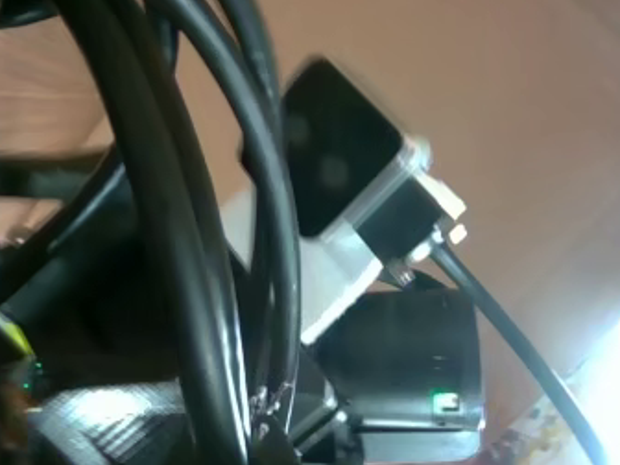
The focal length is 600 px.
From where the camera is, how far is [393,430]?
0.232m

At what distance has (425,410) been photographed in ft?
0.741

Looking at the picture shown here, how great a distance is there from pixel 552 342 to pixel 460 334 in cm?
80.1

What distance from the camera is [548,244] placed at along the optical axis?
92.0cm

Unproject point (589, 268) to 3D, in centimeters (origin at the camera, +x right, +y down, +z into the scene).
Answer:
(40.8, 5.3, 93.7)

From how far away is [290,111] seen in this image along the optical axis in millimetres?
173

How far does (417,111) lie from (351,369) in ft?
2.221

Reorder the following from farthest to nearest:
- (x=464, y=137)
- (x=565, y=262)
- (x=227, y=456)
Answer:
(x=565, y=262) → (x=464, y=137) → (x=227, y=456)

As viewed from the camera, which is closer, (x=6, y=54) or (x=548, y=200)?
(x=6, y=54)

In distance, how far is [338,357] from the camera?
23.1cm

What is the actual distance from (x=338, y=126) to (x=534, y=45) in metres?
0.781

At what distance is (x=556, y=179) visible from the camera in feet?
2.954

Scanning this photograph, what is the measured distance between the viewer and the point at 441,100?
2.805ft

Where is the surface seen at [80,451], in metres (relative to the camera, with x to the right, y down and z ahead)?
(-0.049, 0.047, 0.123)

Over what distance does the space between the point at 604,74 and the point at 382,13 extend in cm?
32.1

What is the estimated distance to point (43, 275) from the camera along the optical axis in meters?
0.148

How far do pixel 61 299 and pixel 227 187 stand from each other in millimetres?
690

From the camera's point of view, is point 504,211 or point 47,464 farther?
point 504,211

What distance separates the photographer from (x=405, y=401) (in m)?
0.226

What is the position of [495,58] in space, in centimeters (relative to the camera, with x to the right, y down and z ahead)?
(25.0, -23.8, 85.2)

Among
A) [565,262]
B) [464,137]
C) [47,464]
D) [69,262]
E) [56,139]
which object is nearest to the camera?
[47,464]

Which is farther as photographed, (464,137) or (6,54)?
(464,137)

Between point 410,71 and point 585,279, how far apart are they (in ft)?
1.341
